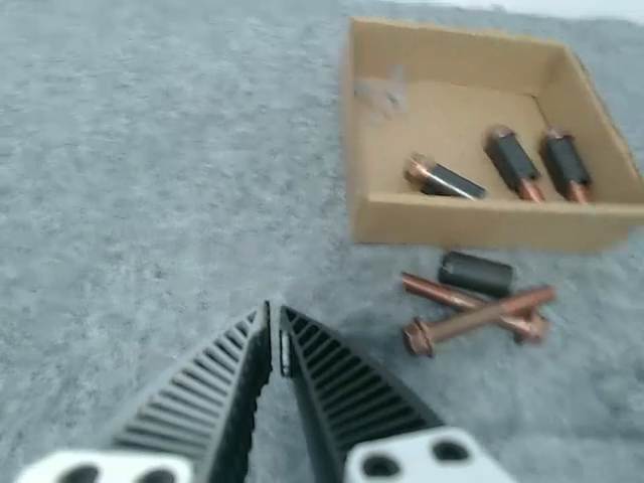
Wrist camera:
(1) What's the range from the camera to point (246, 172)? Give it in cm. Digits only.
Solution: 24.3
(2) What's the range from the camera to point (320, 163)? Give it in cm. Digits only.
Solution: 25.1
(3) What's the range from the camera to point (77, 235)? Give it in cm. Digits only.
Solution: 21.7
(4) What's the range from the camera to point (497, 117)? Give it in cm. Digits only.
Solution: 31.3
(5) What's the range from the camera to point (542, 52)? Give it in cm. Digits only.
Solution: 30.0
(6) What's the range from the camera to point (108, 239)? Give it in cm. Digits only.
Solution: 21.7
